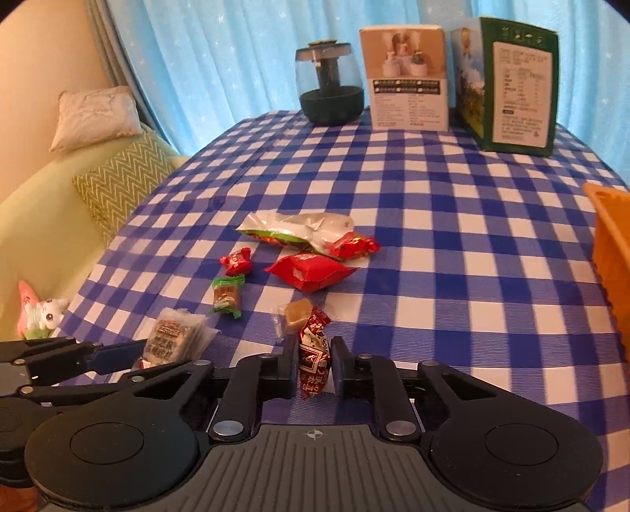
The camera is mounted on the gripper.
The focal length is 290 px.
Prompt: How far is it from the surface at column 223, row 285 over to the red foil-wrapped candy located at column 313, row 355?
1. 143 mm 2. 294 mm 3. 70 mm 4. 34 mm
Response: 1.

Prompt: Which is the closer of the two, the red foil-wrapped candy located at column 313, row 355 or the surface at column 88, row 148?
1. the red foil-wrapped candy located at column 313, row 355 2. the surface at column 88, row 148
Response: 1.

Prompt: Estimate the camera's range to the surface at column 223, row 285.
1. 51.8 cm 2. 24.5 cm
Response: 2.

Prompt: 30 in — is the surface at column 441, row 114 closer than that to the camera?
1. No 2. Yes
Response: 2.

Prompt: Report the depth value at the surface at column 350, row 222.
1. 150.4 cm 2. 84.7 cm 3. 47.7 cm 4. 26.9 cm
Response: 4.

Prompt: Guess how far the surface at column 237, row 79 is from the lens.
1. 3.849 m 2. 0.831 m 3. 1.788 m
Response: 2.

